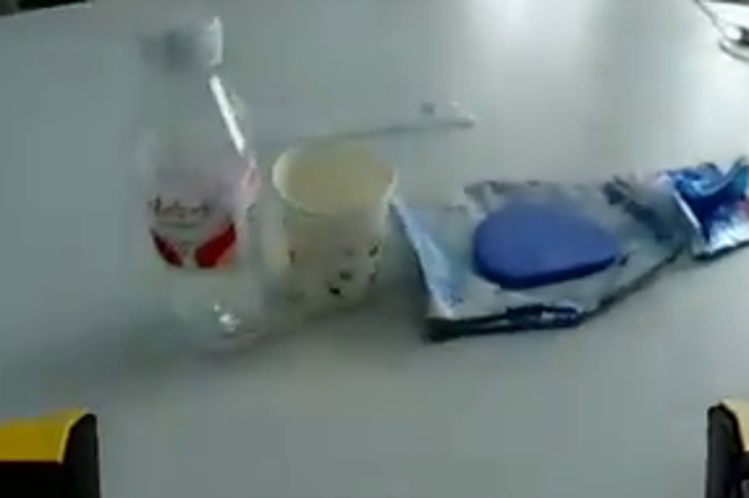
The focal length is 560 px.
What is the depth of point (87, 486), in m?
0.083
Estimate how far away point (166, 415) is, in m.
0.249
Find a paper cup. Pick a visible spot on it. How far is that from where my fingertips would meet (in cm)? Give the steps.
Where the fingertips would meet: pixel (377, 397), depth: about 12.4 cm
Paper cup: pixel (336, 190), depth: about 31.6 cm
Ahead = object depth - fingertip depth = 31.6 - 12.4 = 19.2 cm
Right of the fingertips: about -2.7 cm
Down from the fingertips: about -4.6 cm
Straight-line distance = sqrt(ahead^2 + right^2 + down^2) = sqrt(19.2^2 + (-2.7)^2 + (-4.6)^2) = 19.9 cm
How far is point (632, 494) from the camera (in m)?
0.225
